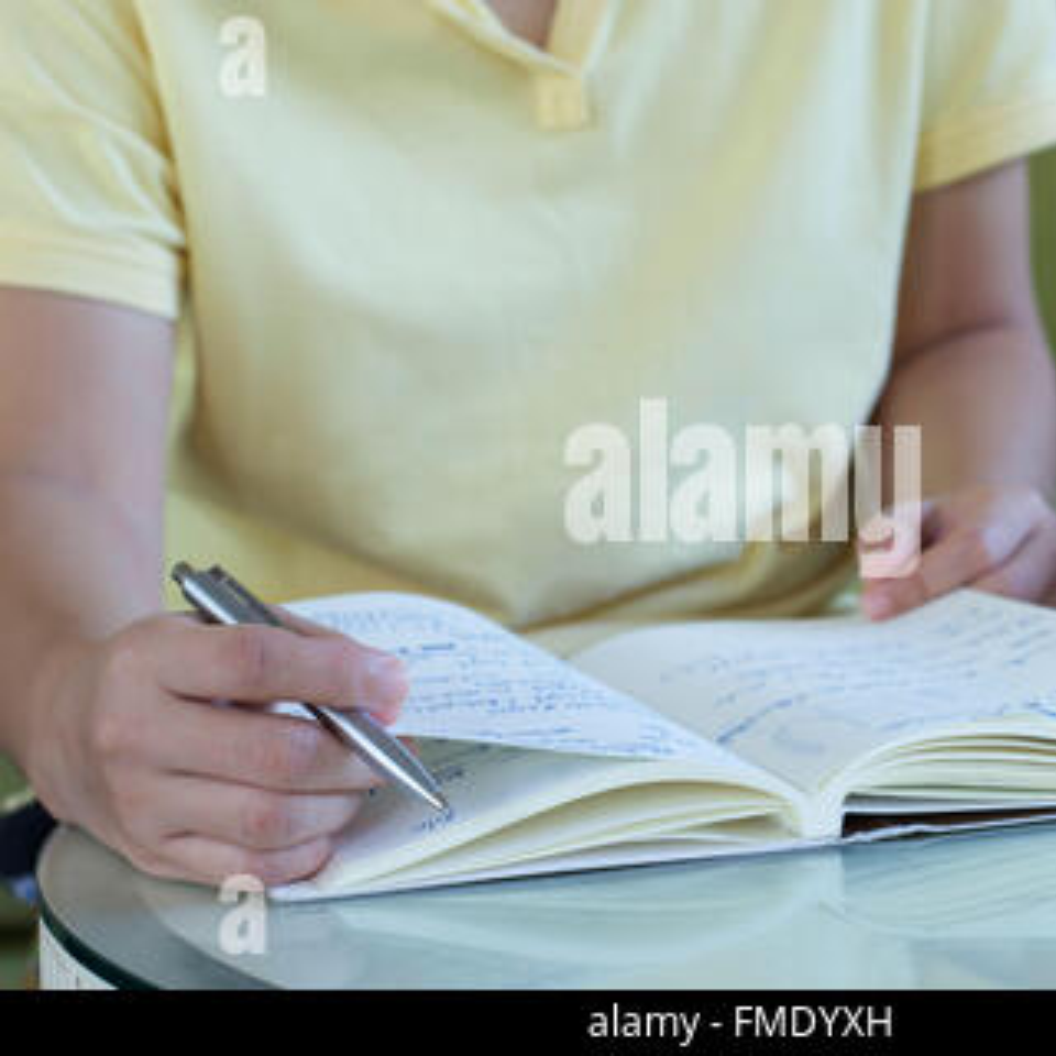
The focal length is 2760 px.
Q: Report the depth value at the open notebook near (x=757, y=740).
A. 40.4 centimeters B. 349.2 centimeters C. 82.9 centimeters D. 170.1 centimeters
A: C.
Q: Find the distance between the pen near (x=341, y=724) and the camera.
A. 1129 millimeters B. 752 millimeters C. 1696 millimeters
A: B.
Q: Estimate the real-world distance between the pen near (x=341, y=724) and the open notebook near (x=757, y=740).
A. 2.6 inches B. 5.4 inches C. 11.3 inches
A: B.
